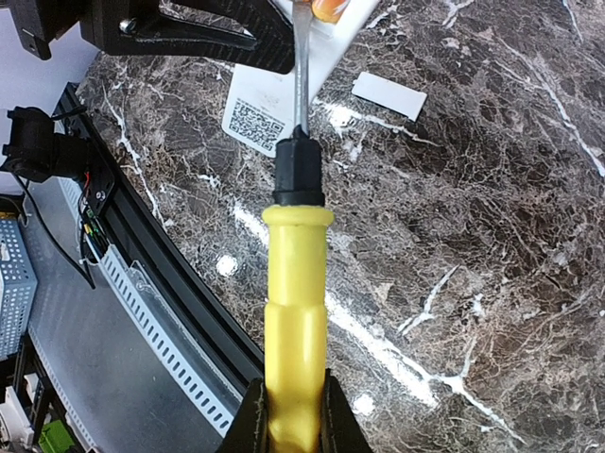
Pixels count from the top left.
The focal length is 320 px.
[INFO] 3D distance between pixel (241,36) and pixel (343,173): 180 mm.
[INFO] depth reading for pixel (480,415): 213 mm.
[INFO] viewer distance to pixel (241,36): 100 mm.
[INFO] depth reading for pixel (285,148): 85 mm.
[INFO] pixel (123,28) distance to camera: 91 mm.
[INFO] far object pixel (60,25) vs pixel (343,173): Pixel (343,173).
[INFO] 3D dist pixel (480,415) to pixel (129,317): 406 mm.
